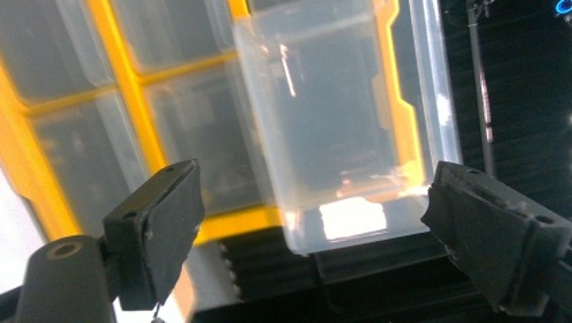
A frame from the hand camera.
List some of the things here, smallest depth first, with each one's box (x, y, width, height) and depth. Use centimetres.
- clear plastic bin: [113, 0, 119, 71], 21.1 cm
- clear plastic bin: [0, 0, 113, 102], 21.5 cm
- clear plastic bin: [235, 0, 225, 253], 22.3 cm
- yellow storage rack: [0, 0, 424, 308], 22.4 cm
- clear plastic bin: [146, 65, 114, 149], 22.4 cm
- clear plastic bin: [32, 93, 116, 144], 23.3 cm

